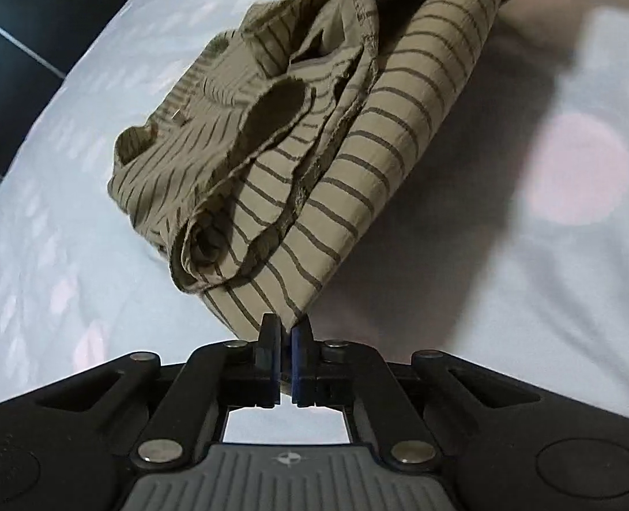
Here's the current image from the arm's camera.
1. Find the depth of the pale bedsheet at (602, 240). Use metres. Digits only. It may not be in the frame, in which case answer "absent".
0.173
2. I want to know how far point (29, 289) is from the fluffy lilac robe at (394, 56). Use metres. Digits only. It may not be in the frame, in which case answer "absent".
absent
